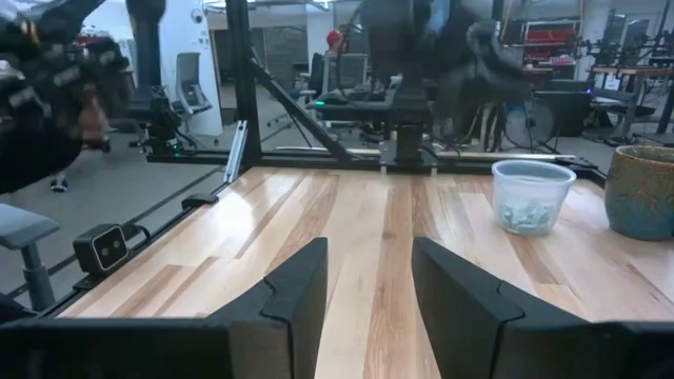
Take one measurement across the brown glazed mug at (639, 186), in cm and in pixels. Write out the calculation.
Real span ≈ 13.6 cm
Opposite edges: (639, 146), (639, 238)
Apparent span = 238 − 146 = 92 px
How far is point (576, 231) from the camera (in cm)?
50.0
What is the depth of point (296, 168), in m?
0.801
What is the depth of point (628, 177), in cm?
45.8
